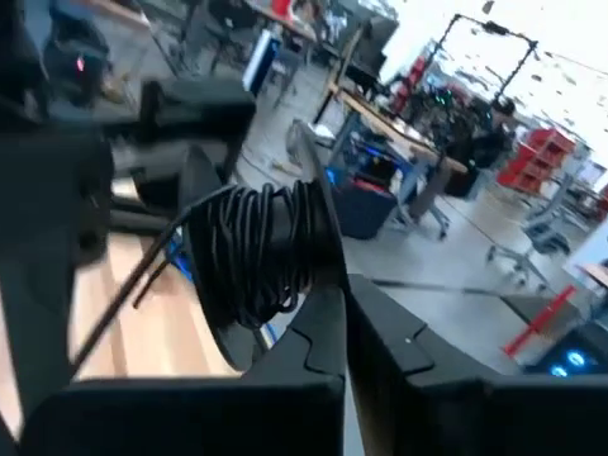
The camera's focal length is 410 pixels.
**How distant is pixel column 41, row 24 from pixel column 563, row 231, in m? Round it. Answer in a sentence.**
The distance separating pixel column 563, row 231 and pixel column 41, row 24 is roughly 4.2 m.

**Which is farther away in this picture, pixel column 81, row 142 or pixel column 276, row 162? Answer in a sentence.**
Comparing how far pixel column 81, row 142 and pixel column 276, row 162 are from the camera, the farther is pixel column 276, row 162.

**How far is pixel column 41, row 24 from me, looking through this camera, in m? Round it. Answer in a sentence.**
The depth of pixel column 41, row 24 is 1.6 m.

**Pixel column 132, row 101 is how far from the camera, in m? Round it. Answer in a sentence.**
Pixel column 132, row 101 has a depth from the camera of 3.1 m.

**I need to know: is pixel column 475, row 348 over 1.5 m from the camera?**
yes

